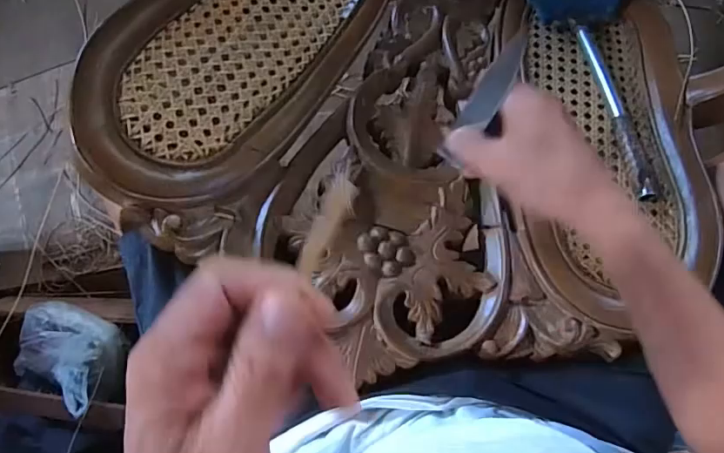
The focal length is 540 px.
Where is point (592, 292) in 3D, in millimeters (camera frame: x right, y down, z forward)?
(200, 52, 432)

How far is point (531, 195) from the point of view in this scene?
13.07 inches

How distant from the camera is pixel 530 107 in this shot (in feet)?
1.117

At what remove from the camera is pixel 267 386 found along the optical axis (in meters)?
0.180

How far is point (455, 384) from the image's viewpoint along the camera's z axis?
0.410 meters

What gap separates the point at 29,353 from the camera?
2.309 ft

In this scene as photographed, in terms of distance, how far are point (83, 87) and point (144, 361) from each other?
0.301m

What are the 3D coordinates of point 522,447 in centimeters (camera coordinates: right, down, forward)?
(10.6, 14.3, 31.9)

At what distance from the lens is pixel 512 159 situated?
13.57 inches

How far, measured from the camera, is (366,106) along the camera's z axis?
0.488 metres

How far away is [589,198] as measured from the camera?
12.29 inches

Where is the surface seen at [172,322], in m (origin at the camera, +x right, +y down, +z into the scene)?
(-0.068, 0.032, 0.180)

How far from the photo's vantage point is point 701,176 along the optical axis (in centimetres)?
43.1
